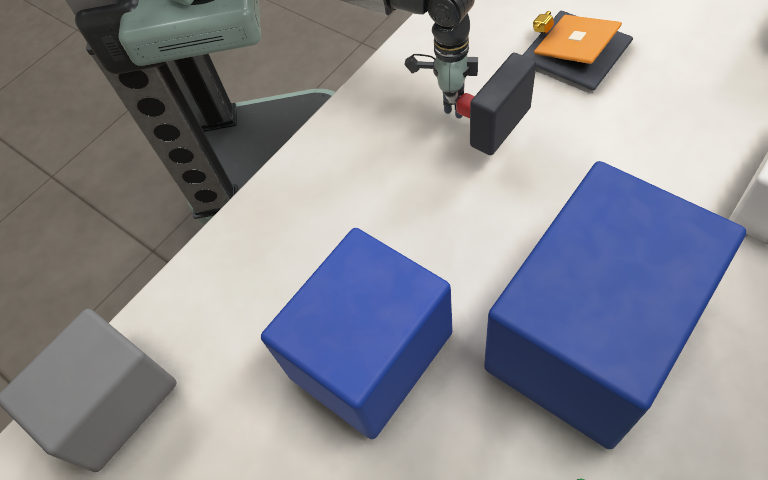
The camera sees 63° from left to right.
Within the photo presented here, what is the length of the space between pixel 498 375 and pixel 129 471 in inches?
23.18

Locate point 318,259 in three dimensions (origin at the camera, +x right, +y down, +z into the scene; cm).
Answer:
(-11.8, 3.5, 113.6)

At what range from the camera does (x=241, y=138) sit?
2.09 m

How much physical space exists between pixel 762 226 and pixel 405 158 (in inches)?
24.56

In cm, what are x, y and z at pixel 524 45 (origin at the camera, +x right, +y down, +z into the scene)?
(30.0, -41.6, 135.2)

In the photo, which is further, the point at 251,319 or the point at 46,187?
the point at 46,187

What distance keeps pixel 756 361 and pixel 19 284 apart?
222.1 centimetres

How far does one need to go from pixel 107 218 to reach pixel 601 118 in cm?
180.5

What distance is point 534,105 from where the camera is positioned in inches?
49.78

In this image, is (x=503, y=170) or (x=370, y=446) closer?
(x=370, y=446)

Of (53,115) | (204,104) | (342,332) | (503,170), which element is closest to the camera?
(342,332)

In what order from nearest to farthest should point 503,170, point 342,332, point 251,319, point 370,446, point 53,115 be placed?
point 342,332, point 370,446, point 251,319, point 503,170, point 53,115

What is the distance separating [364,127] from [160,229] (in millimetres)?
1253

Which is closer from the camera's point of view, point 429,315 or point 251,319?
point 429,315

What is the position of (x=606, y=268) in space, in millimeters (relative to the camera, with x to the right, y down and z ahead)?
(290, 37, 826)

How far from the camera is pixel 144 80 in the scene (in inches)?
58.03

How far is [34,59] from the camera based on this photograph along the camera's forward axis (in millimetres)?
2814

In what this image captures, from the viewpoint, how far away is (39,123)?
2604 millimetres

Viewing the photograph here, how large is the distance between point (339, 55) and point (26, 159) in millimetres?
1316

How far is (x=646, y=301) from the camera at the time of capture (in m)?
0.80

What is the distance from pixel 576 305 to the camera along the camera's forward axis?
2.638 feet

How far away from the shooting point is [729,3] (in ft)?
4.43

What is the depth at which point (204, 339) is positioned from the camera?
1.08m
